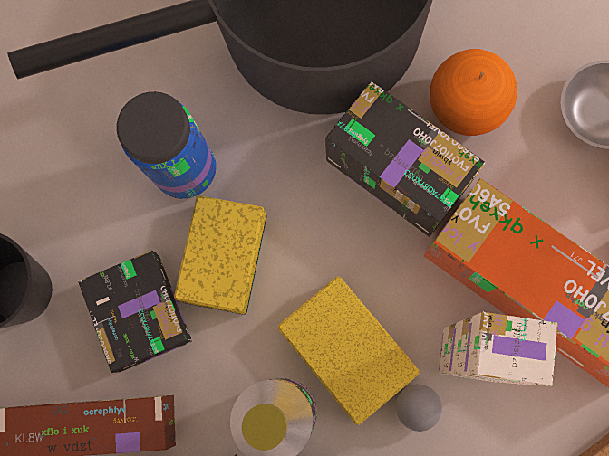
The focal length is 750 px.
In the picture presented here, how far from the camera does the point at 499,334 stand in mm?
490

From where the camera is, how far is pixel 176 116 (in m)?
0.592

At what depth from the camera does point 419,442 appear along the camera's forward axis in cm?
66.5

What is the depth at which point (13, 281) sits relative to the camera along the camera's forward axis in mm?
705

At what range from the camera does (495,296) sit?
64.4cm

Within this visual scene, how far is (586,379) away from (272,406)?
31.7cm

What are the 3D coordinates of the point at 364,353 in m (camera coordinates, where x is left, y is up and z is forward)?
(-0.052, -0.108, 0.650)

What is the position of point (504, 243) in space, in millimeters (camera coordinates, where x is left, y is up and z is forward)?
(-164, -13, 619)

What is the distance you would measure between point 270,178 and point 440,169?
0.168 m

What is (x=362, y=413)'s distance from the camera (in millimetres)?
640

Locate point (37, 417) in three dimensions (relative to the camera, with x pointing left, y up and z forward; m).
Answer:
(0.228, -0.163, 0.646)

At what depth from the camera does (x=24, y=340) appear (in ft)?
2.290

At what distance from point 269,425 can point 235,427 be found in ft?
0.172

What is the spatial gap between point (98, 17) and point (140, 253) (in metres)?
0.245

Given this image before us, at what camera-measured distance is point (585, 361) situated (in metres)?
0.634

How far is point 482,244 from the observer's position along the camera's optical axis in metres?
0.620

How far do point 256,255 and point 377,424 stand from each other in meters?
0.186
